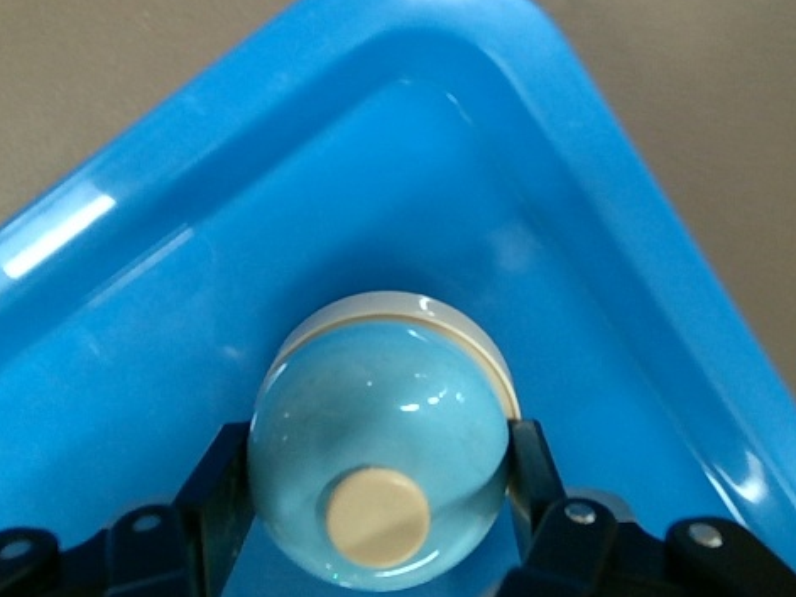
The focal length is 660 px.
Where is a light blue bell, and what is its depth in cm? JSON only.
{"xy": [387, 411], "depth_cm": 12.5}
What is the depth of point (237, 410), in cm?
17.5
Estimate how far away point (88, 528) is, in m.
0.181
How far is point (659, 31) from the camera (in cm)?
16.1
